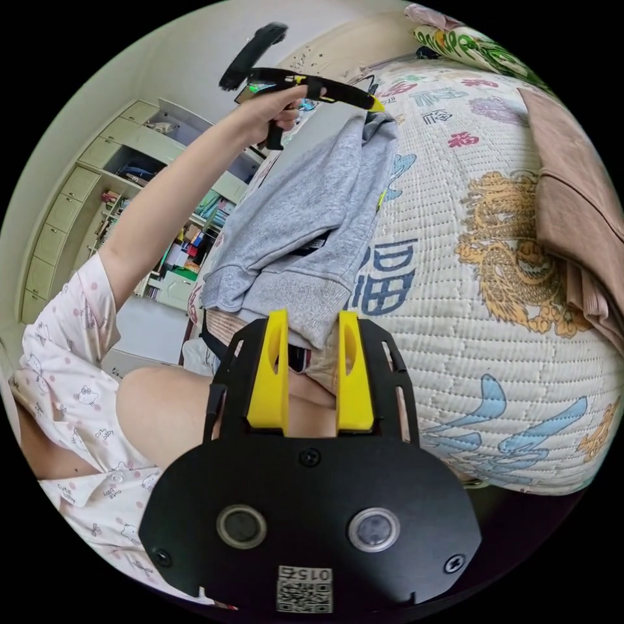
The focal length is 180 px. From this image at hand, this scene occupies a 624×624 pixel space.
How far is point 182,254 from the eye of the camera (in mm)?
2879

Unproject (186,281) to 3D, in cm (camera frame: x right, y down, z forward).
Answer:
(-225.7, -68.7, 281.8)

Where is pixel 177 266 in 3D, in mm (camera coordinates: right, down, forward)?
(-2583, -1014, 2869)

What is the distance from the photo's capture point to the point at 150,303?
2736 millimetres

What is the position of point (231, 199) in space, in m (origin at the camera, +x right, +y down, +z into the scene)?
(-1.557, -2.314, 2.911)

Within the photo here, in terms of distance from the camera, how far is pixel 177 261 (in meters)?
2.82

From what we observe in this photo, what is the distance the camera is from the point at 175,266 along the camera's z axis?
2857 millimetres

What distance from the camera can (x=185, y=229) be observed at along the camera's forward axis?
8.917 feet

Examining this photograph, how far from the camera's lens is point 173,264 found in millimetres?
2761

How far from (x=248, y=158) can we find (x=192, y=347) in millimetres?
3492

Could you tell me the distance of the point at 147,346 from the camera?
2.91m

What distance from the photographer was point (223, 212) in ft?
9.79

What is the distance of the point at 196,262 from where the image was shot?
3.20 m
